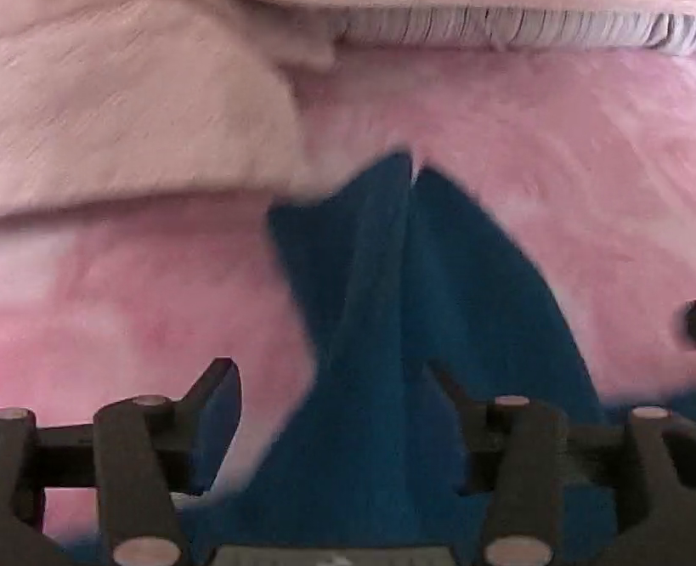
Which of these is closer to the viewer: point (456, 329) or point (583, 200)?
point (456, 329)
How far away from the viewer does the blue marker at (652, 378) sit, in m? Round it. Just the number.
Not in frame
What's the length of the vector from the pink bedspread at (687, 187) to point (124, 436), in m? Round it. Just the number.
0.37
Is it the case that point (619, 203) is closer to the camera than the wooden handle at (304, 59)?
Not in view
